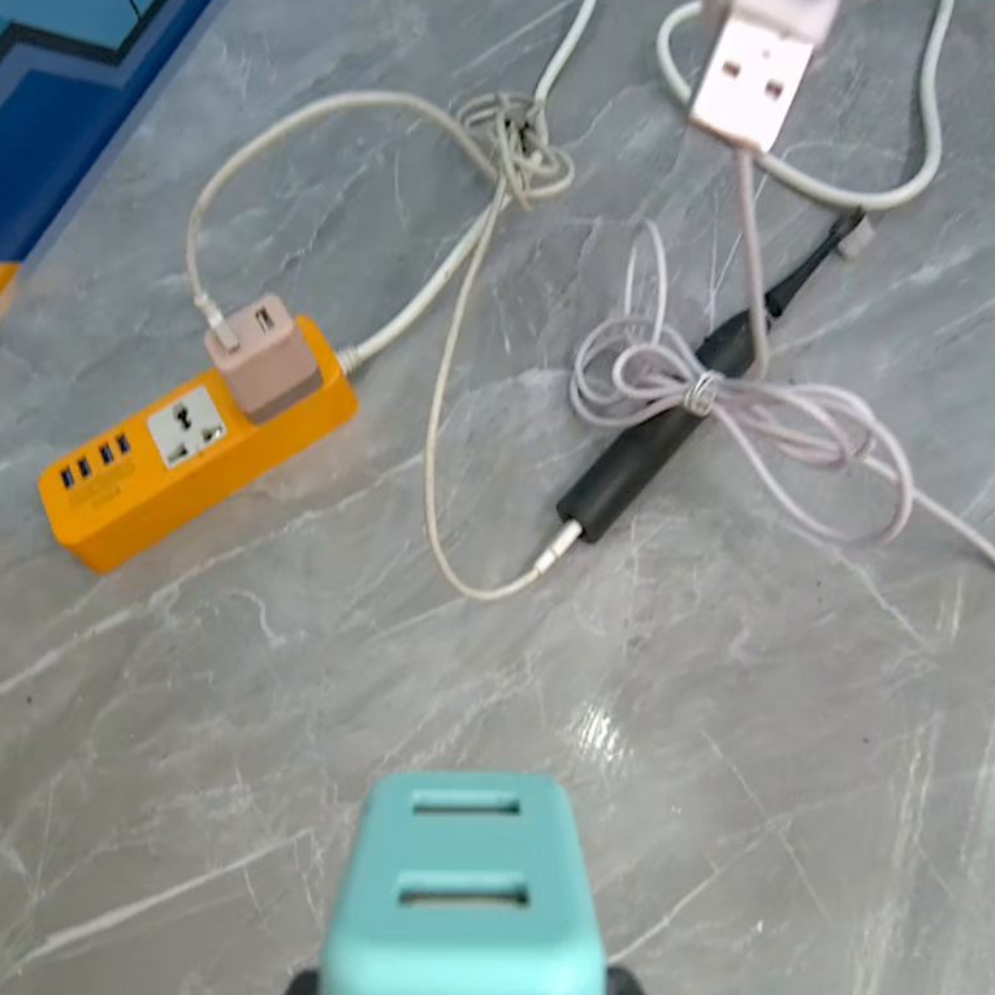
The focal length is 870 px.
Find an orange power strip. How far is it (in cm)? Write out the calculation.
Position in the image: (186, 450)
Edges: (166, 398), (226, 496)
Size in pixels = sqrt((226 - 166)^2 + (496 - 398)^2) = 115 px
Physical size: about 5.5 cm
Depth = focal length * physical size / size in pixels = 870 * 5.5 / 115 = 41.6 cm
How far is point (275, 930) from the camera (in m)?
0.356
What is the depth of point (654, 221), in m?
0.478
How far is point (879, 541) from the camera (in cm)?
38.0
